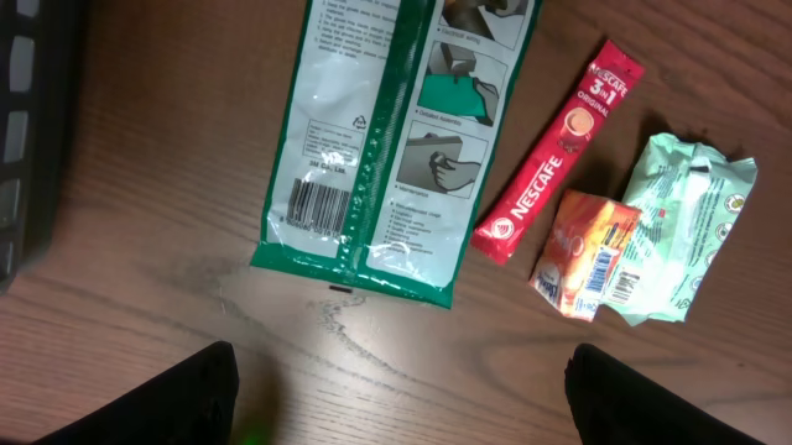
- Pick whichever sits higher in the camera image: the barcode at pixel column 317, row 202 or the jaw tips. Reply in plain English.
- In the camera image, the barcode at pixel column 317, row 202 appears higher than the jaw tips.
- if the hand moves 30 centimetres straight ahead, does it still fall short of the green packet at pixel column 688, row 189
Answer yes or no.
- No.
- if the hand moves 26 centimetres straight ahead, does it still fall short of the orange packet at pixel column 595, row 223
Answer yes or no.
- No.
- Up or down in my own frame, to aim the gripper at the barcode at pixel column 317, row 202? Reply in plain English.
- In the gripper frame, pointing straight at the barcode at pixel column 317, row 202 requires the gripper to move down.
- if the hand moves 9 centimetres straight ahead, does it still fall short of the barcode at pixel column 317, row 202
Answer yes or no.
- Yes.
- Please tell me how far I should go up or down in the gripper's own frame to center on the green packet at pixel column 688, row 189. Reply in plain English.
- The up/down move of the end effector in its own frame that lines it up with the green packet at pixel column 688, row 189 is 2.2 centimetres down.
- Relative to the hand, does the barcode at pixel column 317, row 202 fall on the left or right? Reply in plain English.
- The answer is left.
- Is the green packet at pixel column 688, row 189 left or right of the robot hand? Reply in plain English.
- Right, I think.
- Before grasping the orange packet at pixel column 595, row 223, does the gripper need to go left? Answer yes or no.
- No.
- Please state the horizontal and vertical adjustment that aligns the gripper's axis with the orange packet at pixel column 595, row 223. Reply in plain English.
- Move 11.4 centimetres to the right and 3.0 centimetres down.
